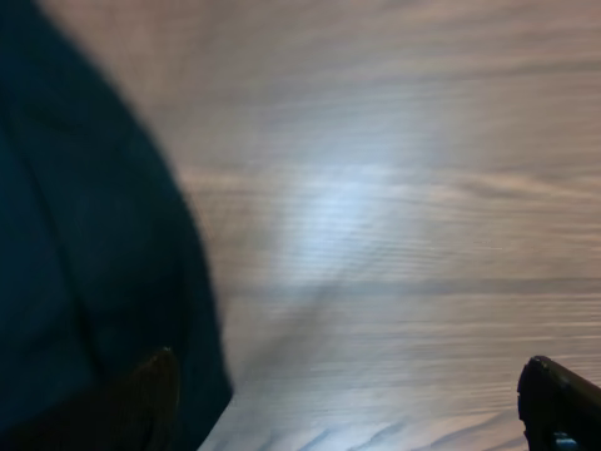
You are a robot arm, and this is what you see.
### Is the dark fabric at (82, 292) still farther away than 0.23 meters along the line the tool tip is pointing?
no

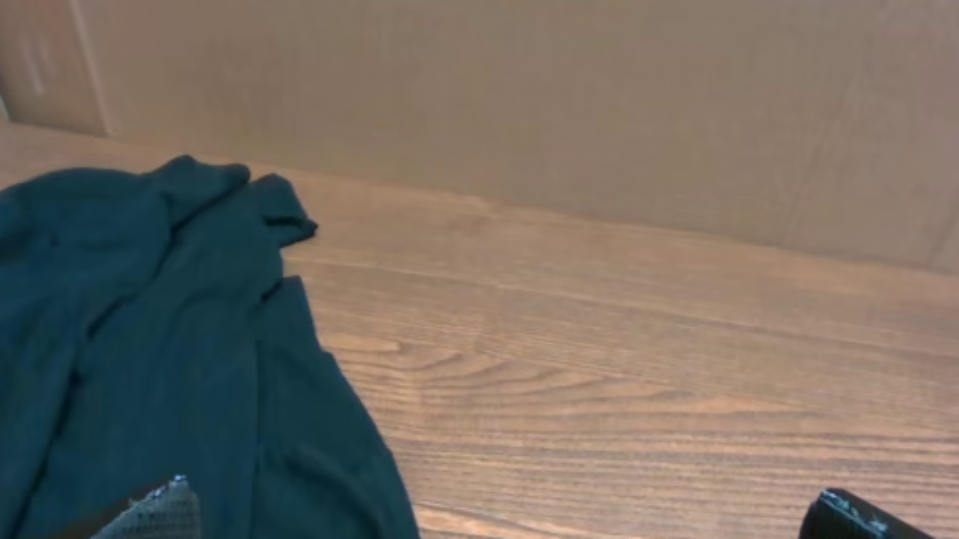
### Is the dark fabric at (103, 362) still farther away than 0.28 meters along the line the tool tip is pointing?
no

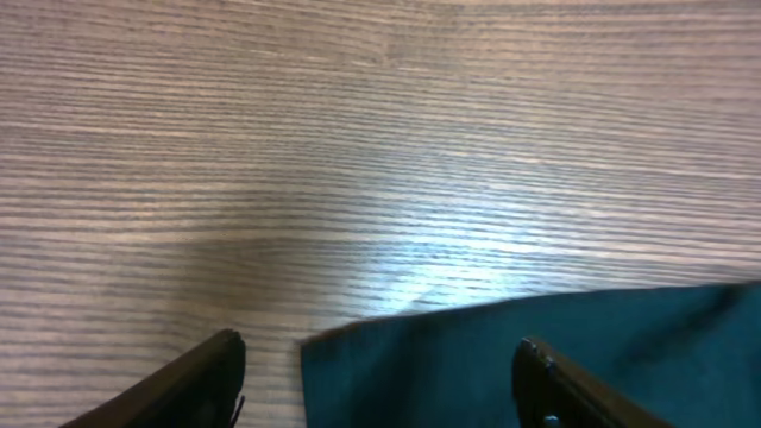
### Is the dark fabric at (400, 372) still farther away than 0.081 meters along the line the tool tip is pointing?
no

